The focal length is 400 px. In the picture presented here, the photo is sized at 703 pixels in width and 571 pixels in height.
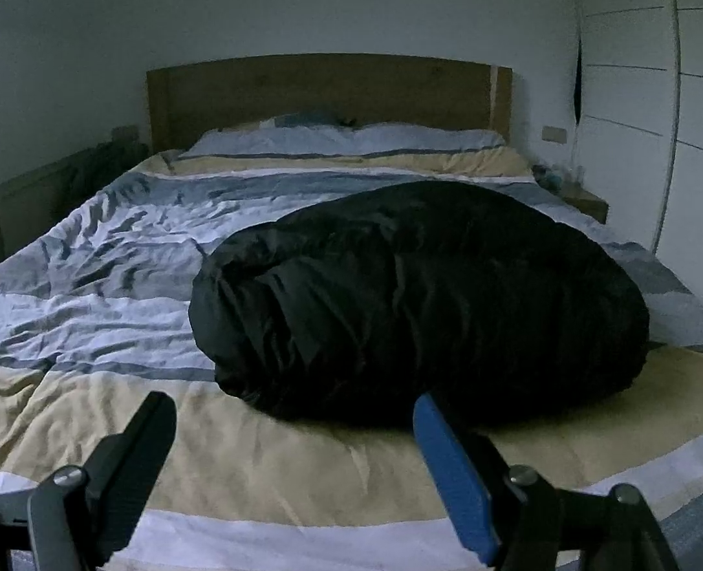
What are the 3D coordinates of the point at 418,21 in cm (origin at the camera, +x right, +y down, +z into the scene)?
(37.4, -129.7, 163.9)

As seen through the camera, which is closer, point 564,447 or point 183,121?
point 564,447

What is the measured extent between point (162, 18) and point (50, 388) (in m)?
1.938

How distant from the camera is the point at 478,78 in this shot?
1.746m

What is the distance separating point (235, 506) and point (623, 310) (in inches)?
17.83

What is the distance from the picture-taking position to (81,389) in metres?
0.389

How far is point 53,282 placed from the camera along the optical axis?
0.606 metres

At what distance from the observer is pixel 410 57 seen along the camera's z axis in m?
1.692

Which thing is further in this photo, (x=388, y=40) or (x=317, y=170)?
(x=388, y=40)

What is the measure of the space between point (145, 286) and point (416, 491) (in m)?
0.547

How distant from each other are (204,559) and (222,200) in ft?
3.272

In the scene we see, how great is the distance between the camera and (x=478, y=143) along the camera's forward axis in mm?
1624

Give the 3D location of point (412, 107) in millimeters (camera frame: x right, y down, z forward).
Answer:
(316, -863, 1793)

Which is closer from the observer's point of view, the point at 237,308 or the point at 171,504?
the point at 171,504

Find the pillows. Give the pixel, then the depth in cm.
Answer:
(347, 138), 162.8 cm

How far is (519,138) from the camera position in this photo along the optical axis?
1.946m

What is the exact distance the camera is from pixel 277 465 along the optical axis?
33.6 cm

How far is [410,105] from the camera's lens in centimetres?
179.0

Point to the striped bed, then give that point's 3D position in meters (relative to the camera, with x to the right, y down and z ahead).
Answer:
(237,475), at (-0.099, 0.173, 0.321)
